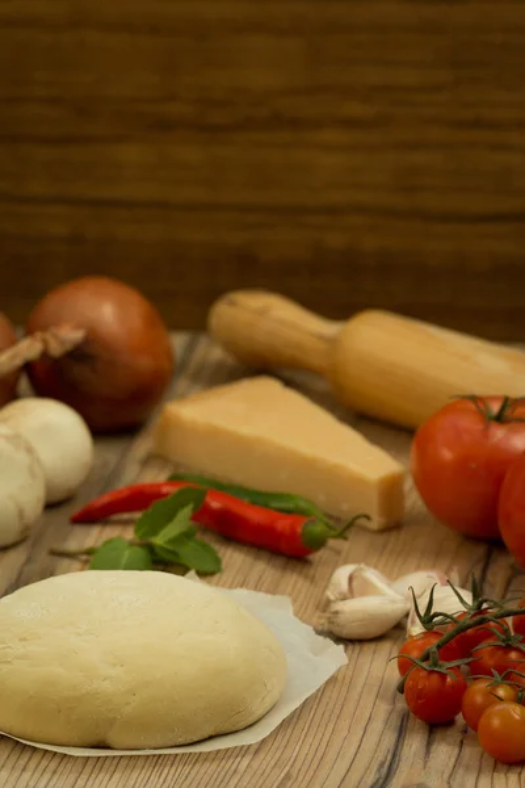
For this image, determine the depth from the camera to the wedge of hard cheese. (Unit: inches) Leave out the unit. 35.7
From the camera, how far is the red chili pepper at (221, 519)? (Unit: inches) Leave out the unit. 34.3
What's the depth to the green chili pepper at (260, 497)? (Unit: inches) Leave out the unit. 35.0
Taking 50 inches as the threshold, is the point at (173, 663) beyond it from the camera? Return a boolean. false
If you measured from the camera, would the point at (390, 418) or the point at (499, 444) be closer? point at (499, 444)
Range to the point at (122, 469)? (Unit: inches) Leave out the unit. 37.1
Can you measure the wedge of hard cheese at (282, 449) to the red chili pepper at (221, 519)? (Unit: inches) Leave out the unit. 2.1
